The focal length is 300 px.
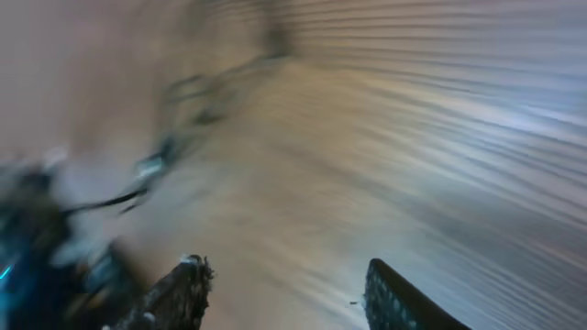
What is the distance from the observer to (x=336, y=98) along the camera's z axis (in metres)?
0.239

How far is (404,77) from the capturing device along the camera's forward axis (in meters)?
0.205

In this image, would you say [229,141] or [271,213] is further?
[229,141]

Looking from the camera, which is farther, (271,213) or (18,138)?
(18,138)

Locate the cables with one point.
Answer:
(184, 95)

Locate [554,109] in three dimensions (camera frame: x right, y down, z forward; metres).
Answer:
(0.138, -0.028, 0.155)

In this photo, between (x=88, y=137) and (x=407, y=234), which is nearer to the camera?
(x=407, y=234)

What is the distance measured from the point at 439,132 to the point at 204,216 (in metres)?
0.275

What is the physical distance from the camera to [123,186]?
1.696ft

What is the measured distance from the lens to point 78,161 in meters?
0.680

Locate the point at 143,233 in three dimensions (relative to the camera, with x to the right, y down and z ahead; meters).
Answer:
(-0.234, 0.111, 0.470)

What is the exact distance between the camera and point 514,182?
0.546 feet

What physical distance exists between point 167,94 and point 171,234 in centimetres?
19.4

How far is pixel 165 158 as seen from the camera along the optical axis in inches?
16.42

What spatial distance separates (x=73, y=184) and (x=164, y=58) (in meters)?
0.490

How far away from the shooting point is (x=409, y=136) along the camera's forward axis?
203mm

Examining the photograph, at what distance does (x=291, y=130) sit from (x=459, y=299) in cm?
17.8

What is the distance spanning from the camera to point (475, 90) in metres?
0.177
